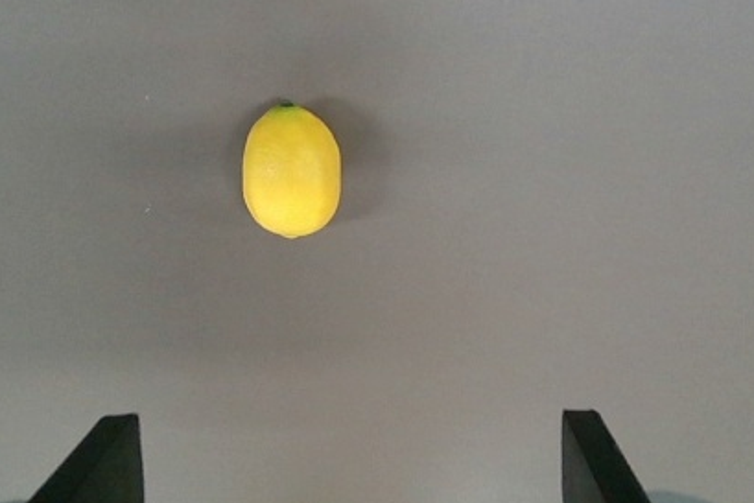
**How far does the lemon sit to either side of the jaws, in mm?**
Left: 52 mm

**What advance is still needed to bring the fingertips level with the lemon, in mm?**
Roughly 275 mm

